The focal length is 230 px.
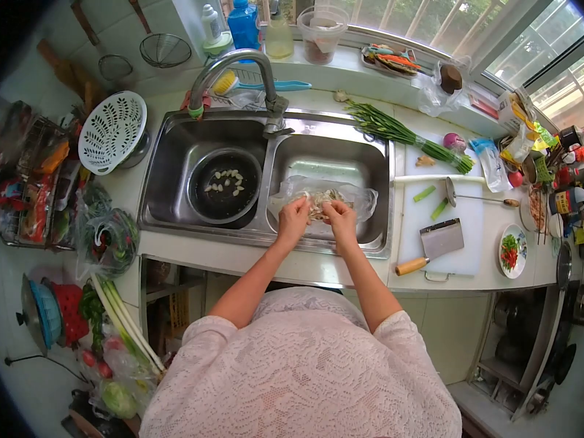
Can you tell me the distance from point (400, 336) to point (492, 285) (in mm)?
531

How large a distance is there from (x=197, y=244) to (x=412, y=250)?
2.015ft

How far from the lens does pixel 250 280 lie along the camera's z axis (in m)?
0.402

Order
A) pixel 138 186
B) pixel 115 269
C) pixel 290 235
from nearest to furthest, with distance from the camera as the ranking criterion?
pixel 290 235
pixel 115 269
pixel 138 186

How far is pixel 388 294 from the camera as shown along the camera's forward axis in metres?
0.394

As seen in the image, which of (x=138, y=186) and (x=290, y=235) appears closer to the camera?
(x=290, y=235)

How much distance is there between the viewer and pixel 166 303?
107.0 cm

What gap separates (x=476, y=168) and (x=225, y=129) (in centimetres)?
93.6

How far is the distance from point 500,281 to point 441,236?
0.351 m

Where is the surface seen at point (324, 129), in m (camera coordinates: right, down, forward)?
(0.096, -0.280, 0.654)

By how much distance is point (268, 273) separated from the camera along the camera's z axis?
0.424 metres

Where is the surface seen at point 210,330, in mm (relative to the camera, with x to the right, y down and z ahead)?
(-127, 166, 295)

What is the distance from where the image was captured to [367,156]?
2.248ft

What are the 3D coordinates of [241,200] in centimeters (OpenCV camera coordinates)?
(-17.8, -6.7, 78.1)

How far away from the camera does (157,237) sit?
608 mm

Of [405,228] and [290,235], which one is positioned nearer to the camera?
[290,235]

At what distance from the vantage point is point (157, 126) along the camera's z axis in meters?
0.675

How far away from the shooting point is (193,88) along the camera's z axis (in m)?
0.315

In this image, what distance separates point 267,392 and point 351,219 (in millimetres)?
375

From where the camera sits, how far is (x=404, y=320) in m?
0.343

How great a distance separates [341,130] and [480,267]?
64.1cm

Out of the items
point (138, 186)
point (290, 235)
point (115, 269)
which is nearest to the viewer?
point (290, 235)
